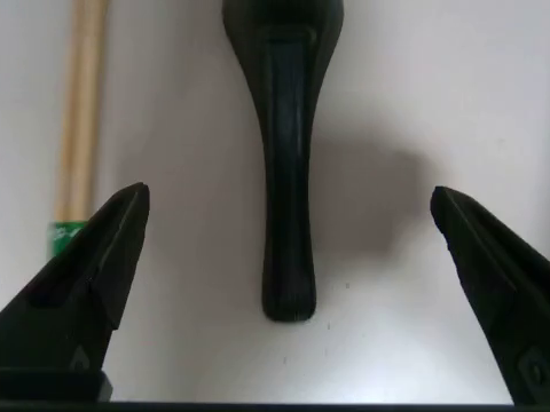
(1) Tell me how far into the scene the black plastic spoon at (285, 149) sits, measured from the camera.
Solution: approximately 15.0 cm
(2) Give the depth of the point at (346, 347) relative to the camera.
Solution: approximately 17.5 cm
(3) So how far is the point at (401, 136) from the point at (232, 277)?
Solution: approximately 9.9 cm
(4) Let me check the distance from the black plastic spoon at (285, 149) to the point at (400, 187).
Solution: approximately 5.5 cm
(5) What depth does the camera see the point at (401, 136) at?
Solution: approximately 16.4 cm
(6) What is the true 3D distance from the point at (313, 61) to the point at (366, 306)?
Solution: approximately 11.0 cm
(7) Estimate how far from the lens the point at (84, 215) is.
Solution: approximately 16.5 cm
